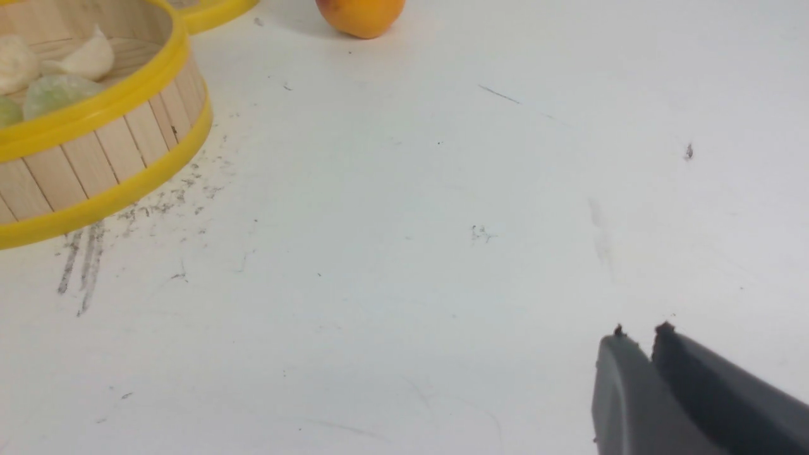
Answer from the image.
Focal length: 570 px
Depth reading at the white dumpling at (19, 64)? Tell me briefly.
Roughly 39.4 cm from the viewpoint.
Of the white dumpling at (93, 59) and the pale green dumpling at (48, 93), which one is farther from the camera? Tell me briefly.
I'd go with the white dumpling.
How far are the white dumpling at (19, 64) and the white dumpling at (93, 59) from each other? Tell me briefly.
It's about 5.3 cm.
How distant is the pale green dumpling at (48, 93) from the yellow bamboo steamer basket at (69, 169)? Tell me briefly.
Around 6.1 cm, point to point.
